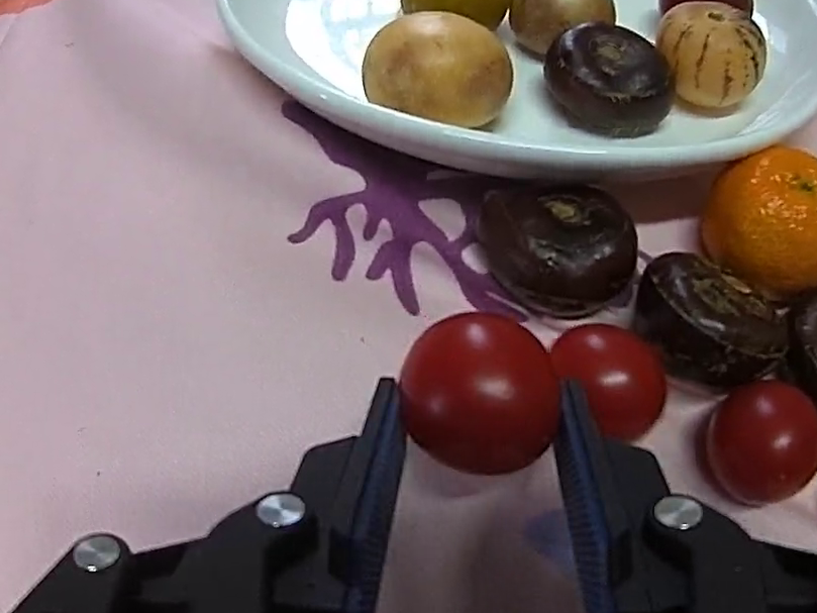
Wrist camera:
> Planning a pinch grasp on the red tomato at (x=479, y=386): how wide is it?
2.8 centimeters
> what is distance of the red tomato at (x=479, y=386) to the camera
10.5 centimeters
